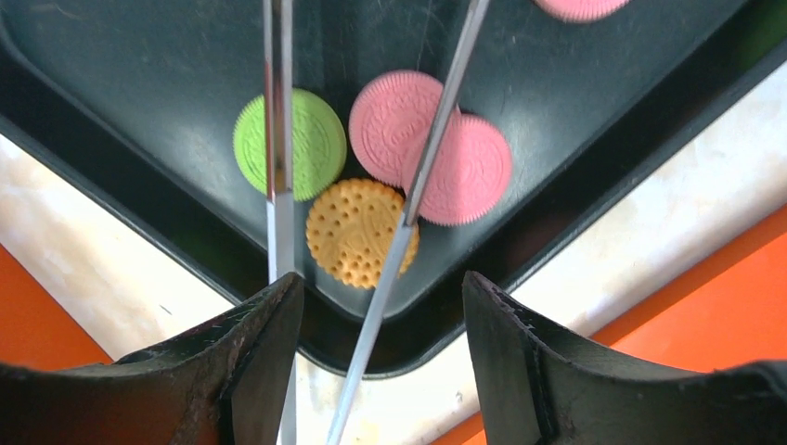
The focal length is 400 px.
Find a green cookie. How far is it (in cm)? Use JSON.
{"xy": [318, 130], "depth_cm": 15.7}
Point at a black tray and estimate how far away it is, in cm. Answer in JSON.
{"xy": [132, 73], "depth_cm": 16.1}
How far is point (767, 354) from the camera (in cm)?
19.3
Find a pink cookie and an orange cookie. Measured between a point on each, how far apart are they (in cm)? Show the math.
Pink cookie: pixel (470, 171), depth ~ 15.8 cm
Orange cookie: pixel (356, 209), depth ~ 16.7 cm
Gap across the image ~ 4.8 cm
Depth gap = 16.7 - 15.8 = 0.9 cm
Straight-line distance = sqrt(gap across the image**2 + depth gap**2) = sqrt(4.8**2 + 0.9**2) = 4.9 cm
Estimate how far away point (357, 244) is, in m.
0.171
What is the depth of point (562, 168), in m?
0.166
